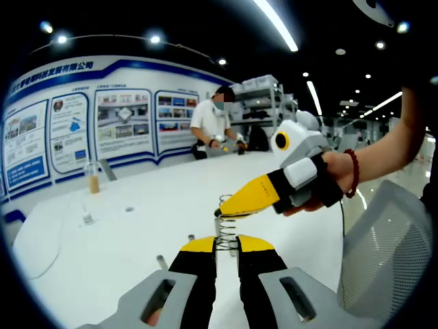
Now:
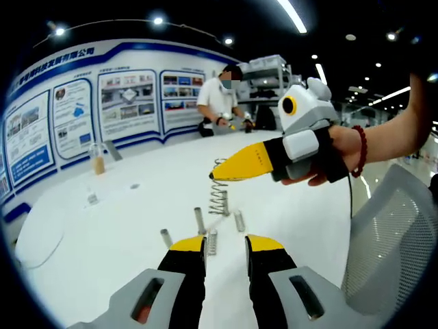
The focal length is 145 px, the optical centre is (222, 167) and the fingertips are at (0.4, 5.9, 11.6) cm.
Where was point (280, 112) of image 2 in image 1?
[273, 146]
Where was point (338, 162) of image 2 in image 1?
[333, 186]
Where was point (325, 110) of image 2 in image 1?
[316, 139]
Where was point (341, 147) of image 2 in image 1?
[334, 170]
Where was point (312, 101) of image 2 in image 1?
[303, 133]
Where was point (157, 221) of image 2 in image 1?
[153, 245]
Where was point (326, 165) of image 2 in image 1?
[321, 190]
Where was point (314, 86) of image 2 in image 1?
[303, 119]
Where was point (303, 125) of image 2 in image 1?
[299, 155]
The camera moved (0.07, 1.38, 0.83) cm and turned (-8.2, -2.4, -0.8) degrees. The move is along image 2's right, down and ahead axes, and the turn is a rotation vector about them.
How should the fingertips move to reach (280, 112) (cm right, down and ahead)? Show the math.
In image 1: (273, 146)
Lens distortion: large, but it mostly cancels out here
With the camera's turn undone = (273, 146) rotated by (8.2, 2.4, 0.8) degrees = (282, 124)
Parallax in y = 124 - 112 = 12 px
Pixels from centre = 124 - 167 = -43 px
Depth = (focal length * move down - pixels from centre * move ahead) / parallax = (145 * 1.38 - (-43) * 0.83) / 12 = (200.1 - (-35.69)) / 12 = 235.79 / 12 = 19.6 cm
Right of the camera ≈ 8.7 cm
Down from the camera ≈ -8.4 cm
Offset = (right, down, depth) - fingertips = (8.7, -8.4, 19.6) - (0.4, 5.9, 11.6) = (8.3, -14.3, 8.0) cm
Would closing now pinch that exact spot? no
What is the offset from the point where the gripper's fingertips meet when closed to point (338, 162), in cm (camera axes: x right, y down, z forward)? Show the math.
In image 1: (333, 186)
Lens distortion: too large to triangulate
Estimated depth ≈ 14.6 cm
Right of the camera ≈ 15.1 cm
Down from the camera ≈ -0.7 cm
Offset = (right, down, depth) - fingertips = (15.1, -0.7, 14.6) - (0.4, 5.9, 11.6) = (14.7, -6.6, 3.0) cm
Would closing now pinch that exact spot? no
